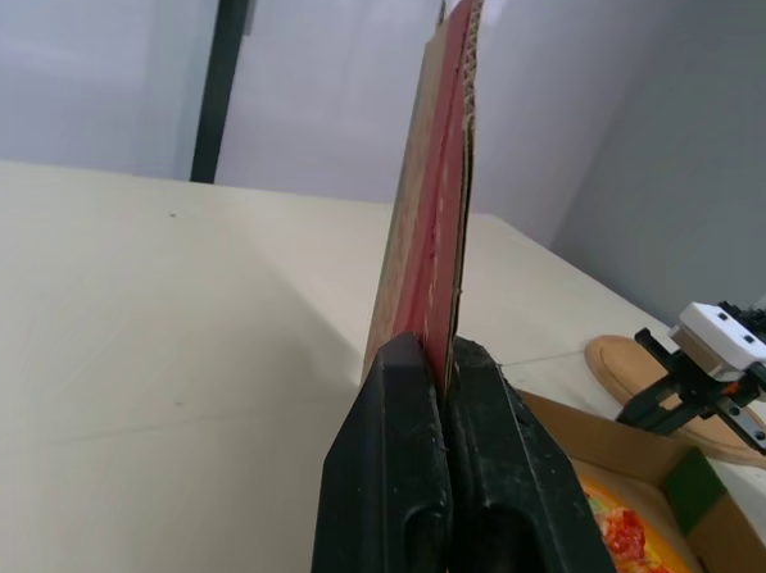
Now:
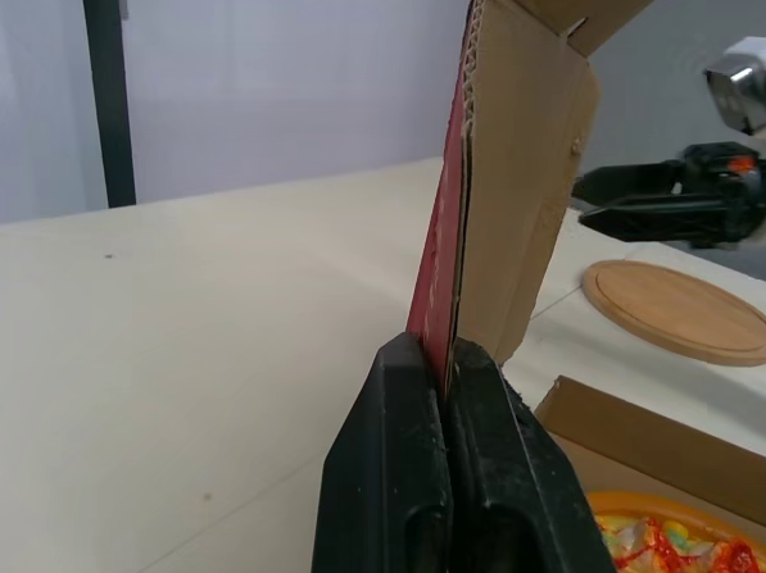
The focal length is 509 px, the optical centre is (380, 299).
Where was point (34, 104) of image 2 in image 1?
[154, 87]
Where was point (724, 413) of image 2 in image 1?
hidden
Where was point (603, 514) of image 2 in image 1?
hidden
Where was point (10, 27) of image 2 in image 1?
[158, 24]
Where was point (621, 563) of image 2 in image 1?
hidden
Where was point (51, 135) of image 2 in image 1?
[160, 115]
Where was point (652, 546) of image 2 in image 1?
hidden
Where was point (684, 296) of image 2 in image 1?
hidden
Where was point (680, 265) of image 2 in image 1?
hidden
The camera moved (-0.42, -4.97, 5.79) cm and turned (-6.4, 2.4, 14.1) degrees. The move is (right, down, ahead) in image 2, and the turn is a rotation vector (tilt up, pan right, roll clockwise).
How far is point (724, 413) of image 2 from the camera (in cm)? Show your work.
In image 1: hidden, so can't triangulate
Depth by eye ≈ 39.5 cm
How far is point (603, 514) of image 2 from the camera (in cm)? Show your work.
In image 1: hidden, so can't triangulate
Depth by eye ≈ 26.2 cm
